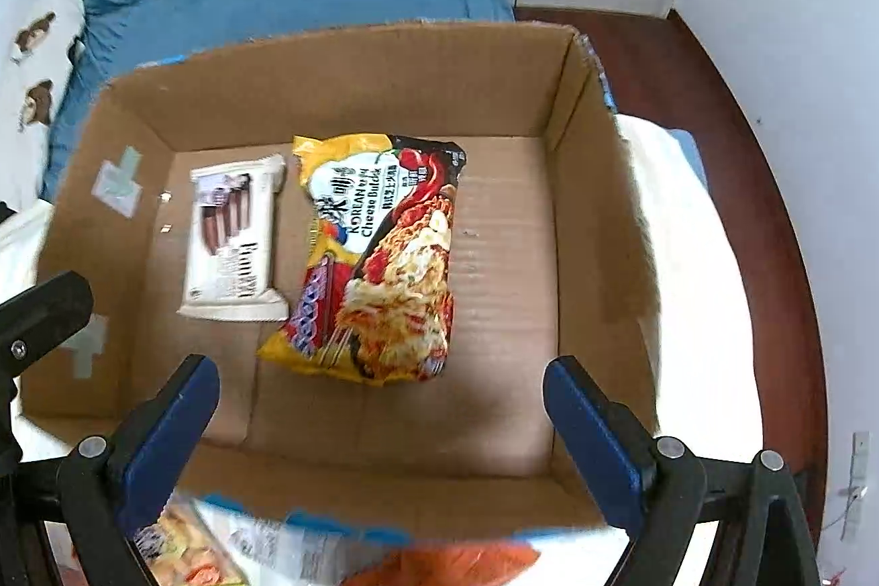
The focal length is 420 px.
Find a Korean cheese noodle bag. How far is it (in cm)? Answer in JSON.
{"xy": [373, 315], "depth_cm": 23.4}
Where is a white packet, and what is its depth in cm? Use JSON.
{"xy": [227, 272], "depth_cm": 26.3}
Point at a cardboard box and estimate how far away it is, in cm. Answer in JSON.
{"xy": [551, 272], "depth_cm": 24.4}
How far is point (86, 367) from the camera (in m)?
0.245
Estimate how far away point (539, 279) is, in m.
0.245
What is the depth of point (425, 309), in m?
0.232
